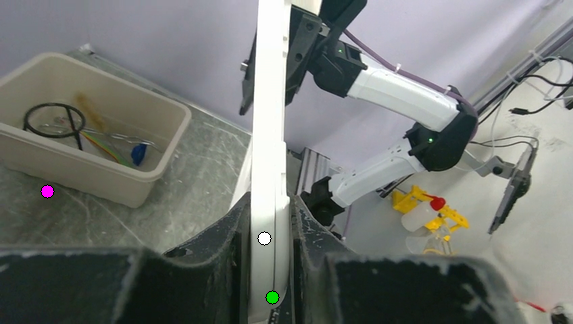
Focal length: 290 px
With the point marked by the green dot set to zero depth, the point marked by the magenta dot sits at 43 centimetres.
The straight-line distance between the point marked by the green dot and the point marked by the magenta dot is 61 centimetres.
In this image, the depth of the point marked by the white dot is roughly 11 centimetres.
